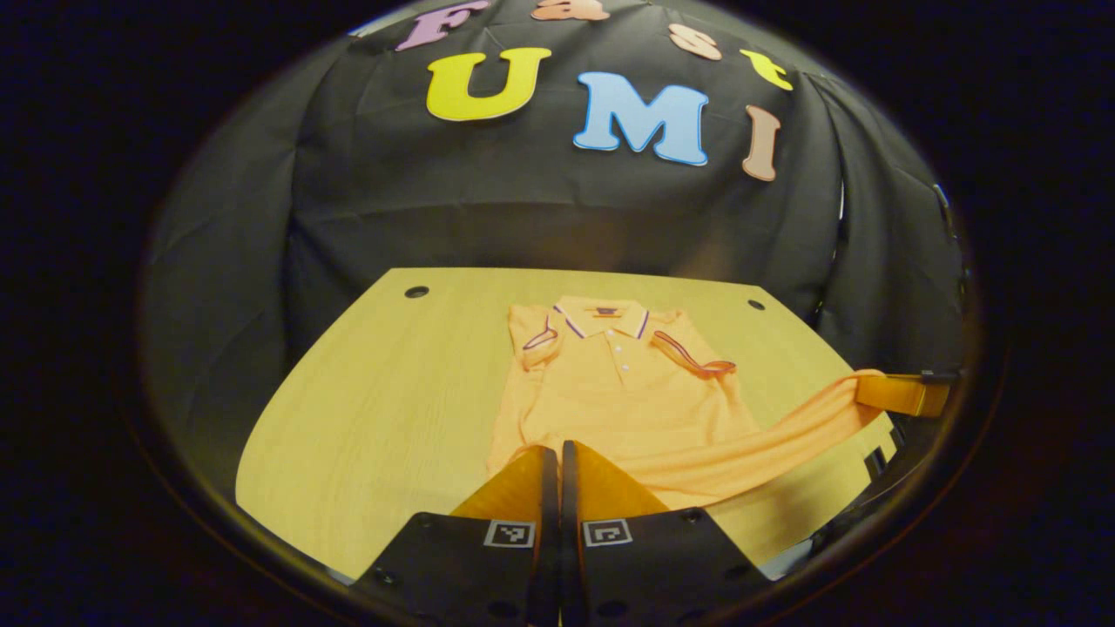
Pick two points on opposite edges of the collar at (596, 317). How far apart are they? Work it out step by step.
Actual size: about 15.9 cm
Endpoints: (565, 316), (647, 321)
Size in pixels = sqrt((647 - 565)^2 + (321 - 316)^2) = 82 px
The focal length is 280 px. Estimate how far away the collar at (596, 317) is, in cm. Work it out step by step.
Distance from the camera = focal length * actual size / size in pixels = 280 * 15.9 / 82 = 54.3 cm
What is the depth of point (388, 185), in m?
0.612
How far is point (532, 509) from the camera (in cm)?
7.9
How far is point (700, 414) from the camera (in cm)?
32.1
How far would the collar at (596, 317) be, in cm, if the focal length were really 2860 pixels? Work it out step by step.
Distance from the camera = focal length * actual size / size in pixels = 2860 * 15.9 / 82 = 554.6 cm
